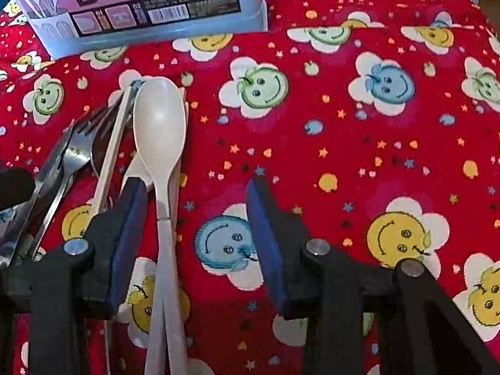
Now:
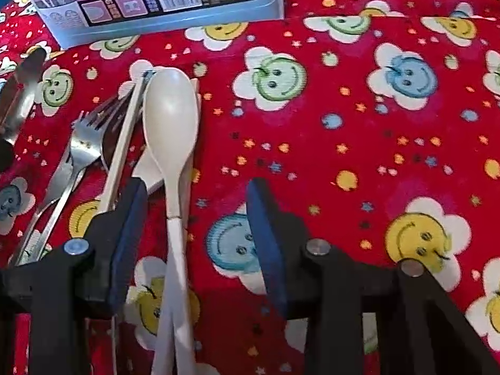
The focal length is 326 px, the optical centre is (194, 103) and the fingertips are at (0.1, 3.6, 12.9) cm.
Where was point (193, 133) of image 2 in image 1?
[181, 139]
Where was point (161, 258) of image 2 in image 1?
[151, 258]
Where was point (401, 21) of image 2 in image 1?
[381, 31]
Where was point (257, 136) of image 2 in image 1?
[242, 142]
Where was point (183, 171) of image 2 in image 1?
[172, 175]
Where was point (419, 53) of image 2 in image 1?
[397, 62]
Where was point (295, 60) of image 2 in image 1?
[278, 70]
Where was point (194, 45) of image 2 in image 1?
[181, 56]
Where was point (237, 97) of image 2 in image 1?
[222, 106]
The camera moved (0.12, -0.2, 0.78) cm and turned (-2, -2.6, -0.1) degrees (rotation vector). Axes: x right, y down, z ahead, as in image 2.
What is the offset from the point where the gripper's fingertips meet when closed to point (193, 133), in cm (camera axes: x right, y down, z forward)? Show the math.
Same point in image 1: (181, 139)
Lens distortion: small
Without the rotation = (181, 139) rotated by (2, 2.6, 0.1) degrees = (196, 127)
Shift in y = 127 − 133 = -6 px, too small to triangulate
Depth by eye ≈ 15.1 cm
Right of the camera = (x − centre x) × depth / focal length = (193 − 194) × 15.1 / 326 = 0.0 cm
Down from the camera = (y − centre y) × depth / focal length = (133 − 103) × 15.1 / 326 = 1.4 cm
Offset = (right, down, depth) − fingertips = (0.0, 1.4, 15.1) − (0.1, 3.6, 12.9) = (-0.1, -2.2, 2.2) cm
Between the fingers? no
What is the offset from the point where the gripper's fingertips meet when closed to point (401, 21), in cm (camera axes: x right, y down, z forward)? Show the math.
Same point in image 1: (381, 31)
Lens distortion: too large to triangulate
Depth by eye ≈ 15.9 cm
Right of the camera ≈ 12.1 cm
Down from the camera ≈ -4.8 cm
Offset = (right, down, depth) − fingertips = (12.1, -4.8, 15.9) − (0.1, 3.6, 12.9) = (12.0, -8.4, 3.0) cm
Between the fingers? no
